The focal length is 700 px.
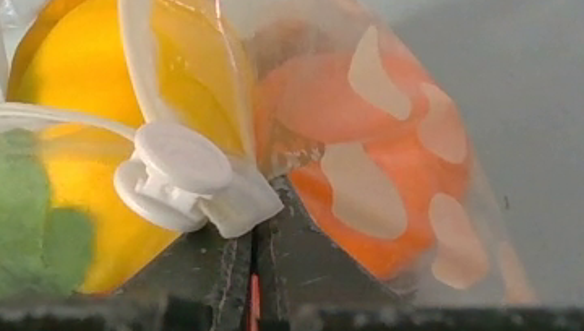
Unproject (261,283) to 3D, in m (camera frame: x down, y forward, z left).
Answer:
(0.014, 0.089, 0.004)

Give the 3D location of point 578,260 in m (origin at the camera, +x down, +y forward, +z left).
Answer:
(0.044, 0.340, -0.134)

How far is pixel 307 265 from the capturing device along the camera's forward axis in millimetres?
92

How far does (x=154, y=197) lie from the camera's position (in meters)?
0.105

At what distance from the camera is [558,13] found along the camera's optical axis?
1.311 feet

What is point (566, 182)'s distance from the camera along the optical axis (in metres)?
0.356

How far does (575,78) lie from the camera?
381 millimetres

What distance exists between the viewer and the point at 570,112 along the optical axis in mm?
372

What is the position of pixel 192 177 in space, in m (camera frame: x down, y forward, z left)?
(0.002, 0.104, 0.015)

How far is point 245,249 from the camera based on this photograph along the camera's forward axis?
0.099 meters

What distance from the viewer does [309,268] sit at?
9.1 cm

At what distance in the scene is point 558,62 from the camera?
0.386 metres
